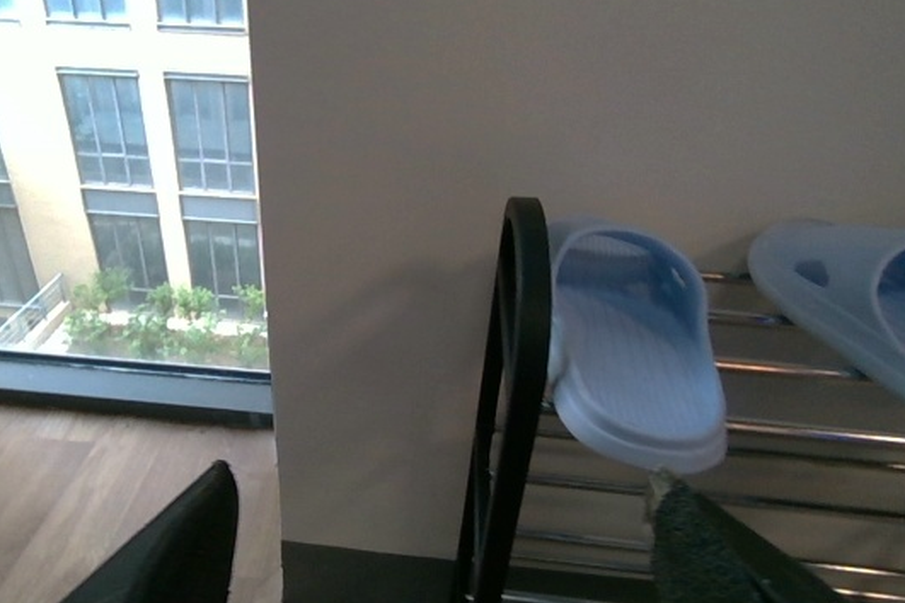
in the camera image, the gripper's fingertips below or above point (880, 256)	below
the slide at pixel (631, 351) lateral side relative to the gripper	right
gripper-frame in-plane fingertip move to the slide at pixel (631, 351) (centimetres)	right by 13, down by 12
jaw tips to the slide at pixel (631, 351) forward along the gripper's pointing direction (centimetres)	23
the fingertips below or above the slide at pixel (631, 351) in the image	below
